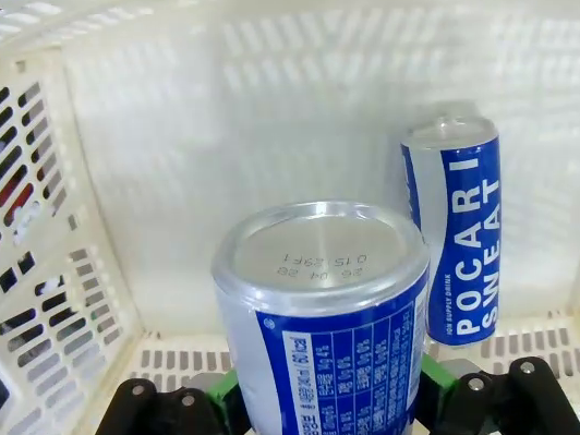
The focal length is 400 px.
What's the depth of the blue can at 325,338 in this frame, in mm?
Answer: Approximately 79 millimeters
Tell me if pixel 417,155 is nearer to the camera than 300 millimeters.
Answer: Yes
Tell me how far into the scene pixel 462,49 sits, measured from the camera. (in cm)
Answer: Approximately 19.3 centimeters
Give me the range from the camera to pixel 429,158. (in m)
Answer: Approximately 0.180 meters
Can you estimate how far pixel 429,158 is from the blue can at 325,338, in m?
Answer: Approximately 0.128 meters
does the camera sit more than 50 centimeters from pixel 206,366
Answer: No
